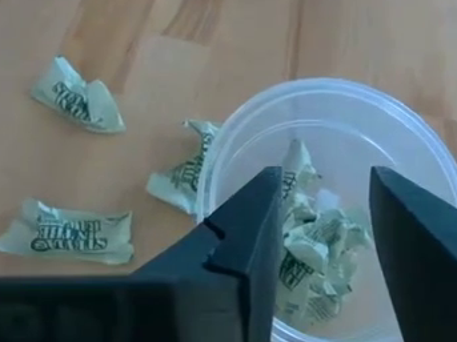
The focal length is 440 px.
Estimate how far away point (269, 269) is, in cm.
8.3
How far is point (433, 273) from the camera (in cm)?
6.9
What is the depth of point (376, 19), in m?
0.330
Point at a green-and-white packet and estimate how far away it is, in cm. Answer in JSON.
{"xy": [79, 99], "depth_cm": 23.3}
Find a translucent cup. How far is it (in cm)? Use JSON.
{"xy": [360, 131], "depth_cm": 20.0}
